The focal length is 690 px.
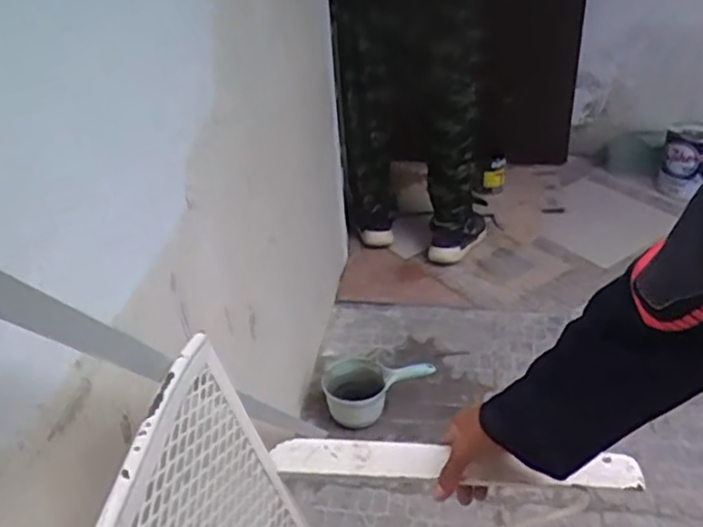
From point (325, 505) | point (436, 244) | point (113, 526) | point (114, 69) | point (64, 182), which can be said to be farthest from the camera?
point (436, 244)

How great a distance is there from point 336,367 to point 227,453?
0.85 meters

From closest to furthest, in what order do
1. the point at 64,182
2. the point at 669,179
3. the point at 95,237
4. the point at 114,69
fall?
1. the point at 114,69
2. the point at 64,182
3. the point at 95,237
4. the point at 669,179

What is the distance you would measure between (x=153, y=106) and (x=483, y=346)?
1087 millimetres

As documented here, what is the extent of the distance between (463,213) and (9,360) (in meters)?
1.51

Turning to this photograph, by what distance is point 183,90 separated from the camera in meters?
0.83

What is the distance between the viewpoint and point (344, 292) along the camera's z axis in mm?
1878

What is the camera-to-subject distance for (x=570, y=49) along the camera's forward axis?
2.18 m

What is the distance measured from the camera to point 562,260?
1.88 meters

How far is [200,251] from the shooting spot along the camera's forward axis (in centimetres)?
90.7

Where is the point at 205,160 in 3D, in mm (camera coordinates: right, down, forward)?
(-189, -133, 897)

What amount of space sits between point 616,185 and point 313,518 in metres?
1.53

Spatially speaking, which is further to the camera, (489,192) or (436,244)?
(489,192)

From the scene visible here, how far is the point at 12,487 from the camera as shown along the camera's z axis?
55.8 centimetres

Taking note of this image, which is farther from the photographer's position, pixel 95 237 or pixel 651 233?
pixel 651 233

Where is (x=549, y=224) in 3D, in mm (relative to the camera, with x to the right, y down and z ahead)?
(596, -116, 2083)

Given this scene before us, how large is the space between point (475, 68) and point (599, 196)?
0.69m

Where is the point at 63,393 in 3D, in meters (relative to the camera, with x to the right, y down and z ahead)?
(-0.259, 0.117, 0.623)

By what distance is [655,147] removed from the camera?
7.902 feet

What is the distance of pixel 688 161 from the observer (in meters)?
2.14

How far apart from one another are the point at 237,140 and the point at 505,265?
43.09 inches

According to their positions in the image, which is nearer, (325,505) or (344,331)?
(325,505)

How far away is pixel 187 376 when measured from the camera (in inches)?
24.31
